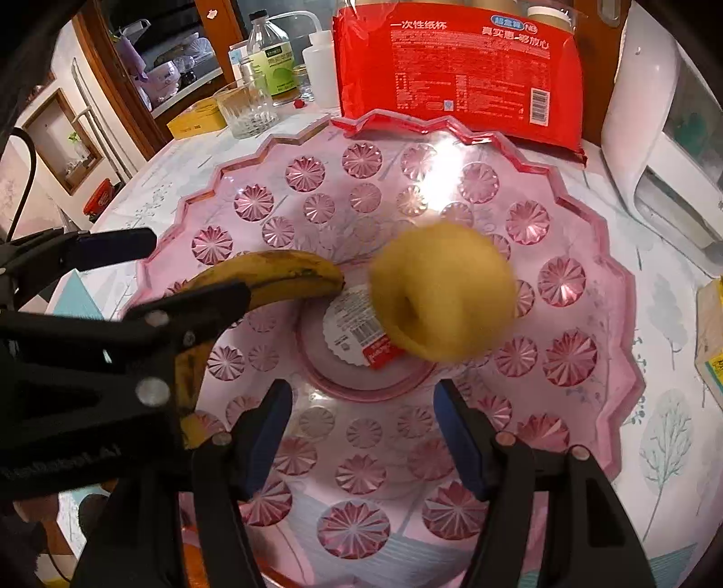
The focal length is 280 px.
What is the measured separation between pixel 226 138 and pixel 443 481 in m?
0.498

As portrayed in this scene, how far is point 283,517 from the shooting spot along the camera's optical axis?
3.40 inches

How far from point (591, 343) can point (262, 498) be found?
0.534 ft

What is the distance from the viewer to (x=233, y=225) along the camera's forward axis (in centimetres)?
17.2

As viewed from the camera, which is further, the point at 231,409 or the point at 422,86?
the point at 422,86

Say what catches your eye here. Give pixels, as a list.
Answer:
- white appliance (664, 136)
- yellow pear (445, 292)

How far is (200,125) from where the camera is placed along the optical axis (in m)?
0.367

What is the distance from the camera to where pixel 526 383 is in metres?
0.114

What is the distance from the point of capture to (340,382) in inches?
6.12

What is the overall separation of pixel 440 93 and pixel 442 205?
5.78 inches

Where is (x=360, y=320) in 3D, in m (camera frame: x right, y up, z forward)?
(-0.001, -0.006, 0.169)

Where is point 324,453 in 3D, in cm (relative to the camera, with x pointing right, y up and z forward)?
(-1.9, -7.0, 12.2)

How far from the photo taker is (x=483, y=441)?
0.072 meters

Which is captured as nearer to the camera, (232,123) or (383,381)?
(383,381)

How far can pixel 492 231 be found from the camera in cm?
15.7

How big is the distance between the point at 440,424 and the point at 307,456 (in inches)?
2.59

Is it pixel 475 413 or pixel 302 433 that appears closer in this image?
pixel 475 413

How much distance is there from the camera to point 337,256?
0.639 feet
